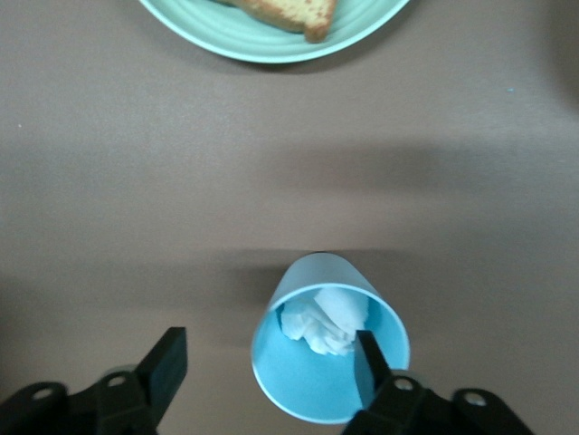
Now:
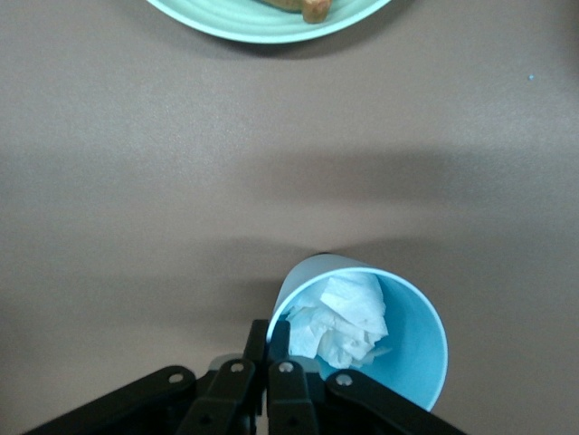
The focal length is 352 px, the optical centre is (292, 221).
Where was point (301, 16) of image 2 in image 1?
[303, 37]
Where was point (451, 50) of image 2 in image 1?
[438, 65]
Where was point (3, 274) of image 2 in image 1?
[36, 266]
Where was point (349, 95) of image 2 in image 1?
[346, 106]
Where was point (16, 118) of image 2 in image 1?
[49, 127]
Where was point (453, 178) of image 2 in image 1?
[440, 181]
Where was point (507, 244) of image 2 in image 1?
[490, 240]
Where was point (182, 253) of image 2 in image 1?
[196, 247]
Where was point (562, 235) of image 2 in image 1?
[539, 232]
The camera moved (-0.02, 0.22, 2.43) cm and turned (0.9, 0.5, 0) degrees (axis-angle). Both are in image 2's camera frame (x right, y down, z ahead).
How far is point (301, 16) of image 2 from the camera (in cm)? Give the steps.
Match in image 1: (303, 37)
Lens distortion: small
With the camera's turn undone = (303, 37) rotated by (-0.9, -0.5, 0) degrees = (300, 44)
Disparity in y = 44 − 16 = 28 px
Pixels from centre = 44 − 221 = -177 px
Depth = (focal length × move down − pixels from centre × move ahead) ÷ disparity = (352 × 0.22 − (-177) × 2.43) ÷ 28 = (77.44 − (-430.11)) ÷ 28 = 507.55 ÷ 28 = 18.1 cm
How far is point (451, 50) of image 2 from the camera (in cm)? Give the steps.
Match in image 1: (438, 65)
Lens distortion: small
With the camera's turn undone = (438, 65) rotated by (-0.9, -0.5, 0) degrees = (433, 72)
Disparity in y = 72 − 50 = 22 px
Pixels from centre = 72 − 221 = -149 px
Depth = (focal length × move down − pixels from centre × move ahead) ÷ disparity = (352 × 0.22 − (-149) × 2.43) ÷ 22 = (77.44 − (-362.07)) ÷ 22 = 439.51 ÷ 22 = 20.0 cm
